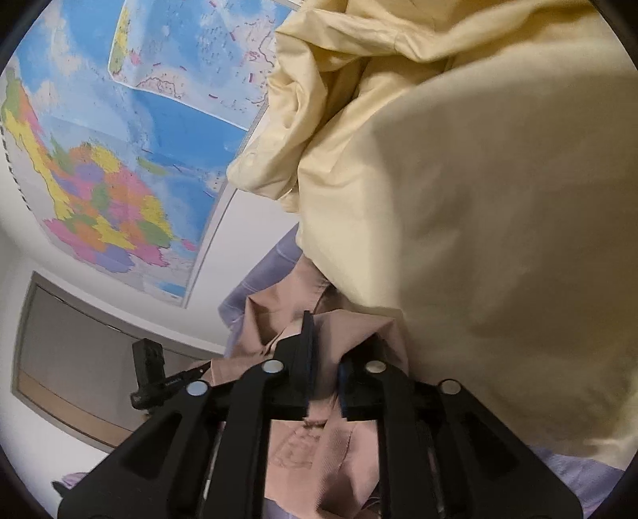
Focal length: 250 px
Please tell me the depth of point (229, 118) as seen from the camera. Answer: Around 0.206 metres
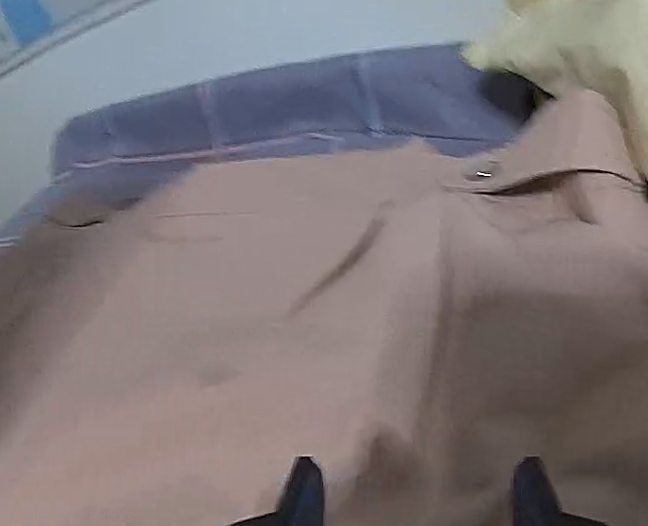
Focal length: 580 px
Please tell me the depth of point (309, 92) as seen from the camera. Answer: Around 0.443 metres
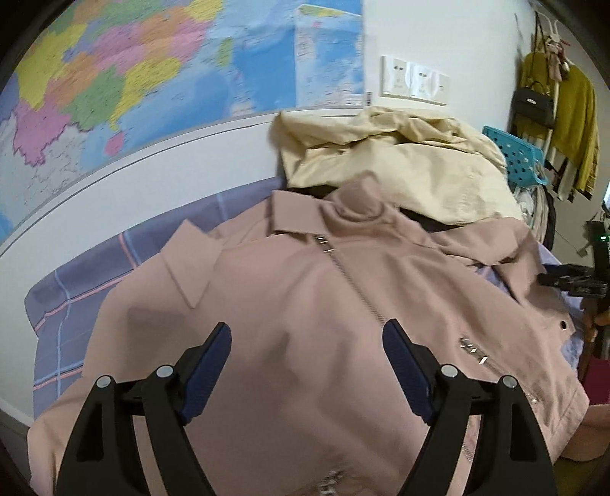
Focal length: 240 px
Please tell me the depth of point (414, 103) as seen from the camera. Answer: Around 0.360 metres
